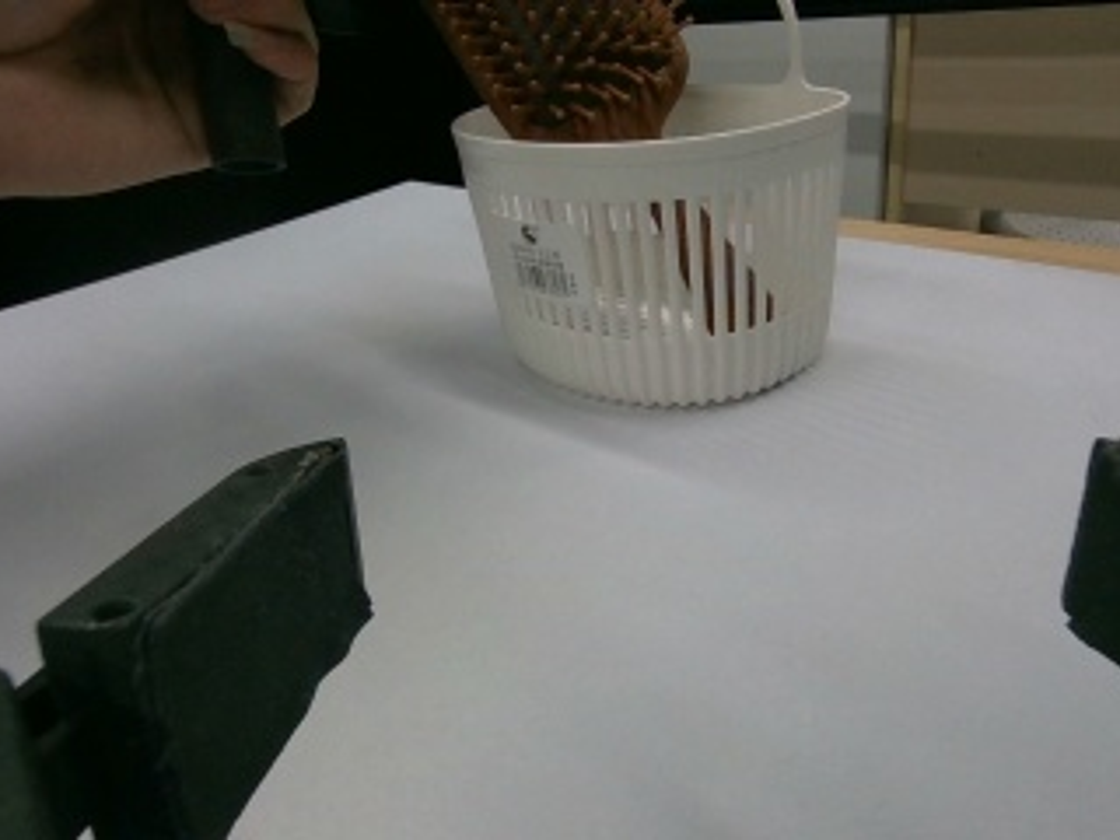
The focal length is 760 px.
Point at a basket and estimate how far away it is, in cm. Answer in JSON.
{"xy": [656, 236], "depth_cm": 25.5}
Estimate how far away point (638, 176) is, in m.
0.243
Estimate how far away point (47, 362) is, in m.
0.398
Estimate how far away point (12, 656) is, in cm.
21.2
